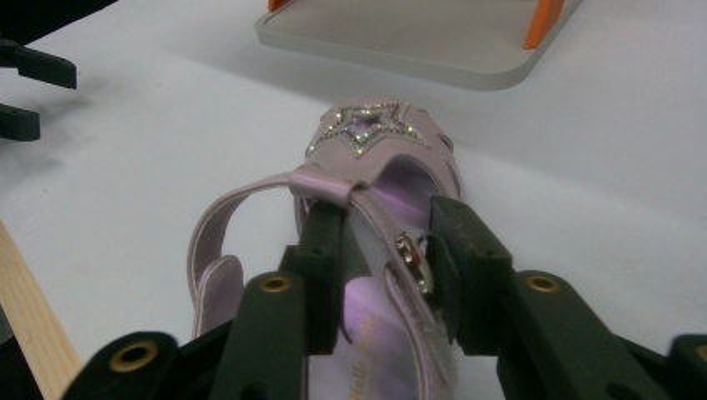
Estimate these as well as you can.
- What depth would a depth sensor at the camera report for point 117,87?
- 32.7 cm or so.
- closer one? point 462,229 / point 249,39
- Closer: point 462,229
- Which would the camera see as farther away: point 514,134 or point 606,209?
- Farther: point 514,134
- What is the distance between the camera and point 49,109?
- 32.9 cm from the camera.
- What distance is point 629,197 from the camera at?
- 15.5 cm, roughly.
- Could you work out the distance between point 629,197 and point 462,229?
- Roughly 11.9 cm.
